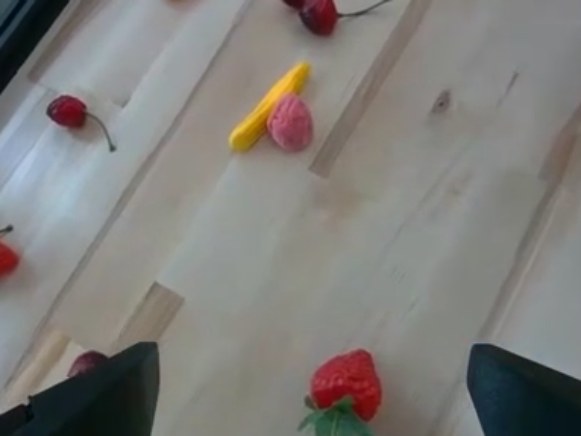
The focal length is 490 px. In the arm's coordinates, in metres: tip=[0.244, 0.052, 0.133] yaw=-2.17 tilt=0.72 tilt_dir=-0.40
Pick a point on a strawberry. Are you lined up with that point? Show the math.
Strawberry: at (346, 386)
Spot straight below the gripper: (338, 411)
Offset right in the picture ≈ 0.004 m
Offset up in the picture ≈ 0.010 m
Picture right, in the arm's axes = (cos(yaw), sin(yaw)) = (cos(-2.17), sin(-2.17)) = (-0.564, -0.826)
Picture up, in the arm's axes = (-sin(yaw), cos(yaw)) = (0.826, -0.564)
Move = offset right · picture right + offset up · picture up = 0.004 · (-0.564, -0.826) + 0.010 · (0.826, -0.564) = (0.006, -0.009) m
New position = tip + move = (0.244, 0.052) + (0.006, -0.009) = (0.250, 0.043) m
Length of the move = √(0.006² + (-0.009)²) = 0.011 m
Lined up (within 0.02 m)? 0.011 < 0.02, so yes
